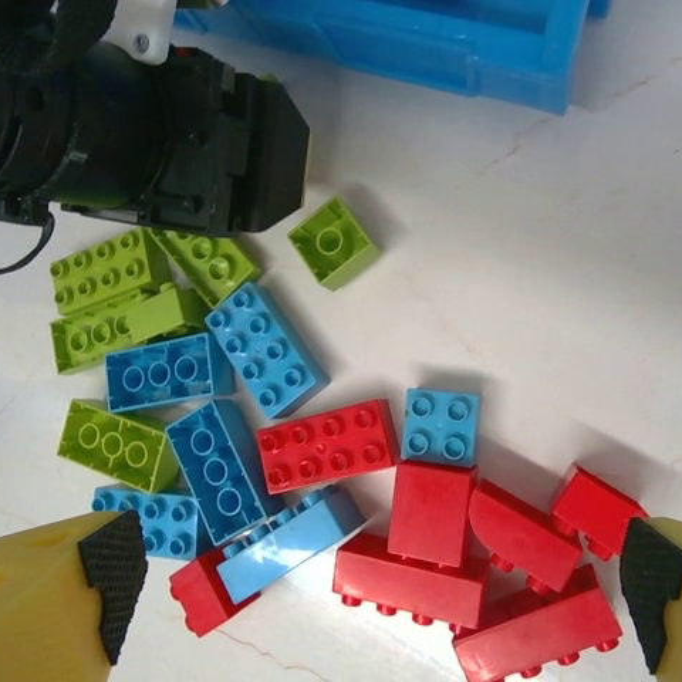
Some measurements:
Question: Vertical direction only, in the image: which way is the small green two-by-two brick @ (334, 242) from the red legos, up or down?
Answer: Up.

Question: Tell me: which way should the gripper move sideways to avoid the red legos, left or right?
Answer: Left.

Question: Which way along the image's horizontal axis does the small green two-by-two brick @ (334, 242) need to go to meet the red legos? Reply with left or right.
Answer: Right.

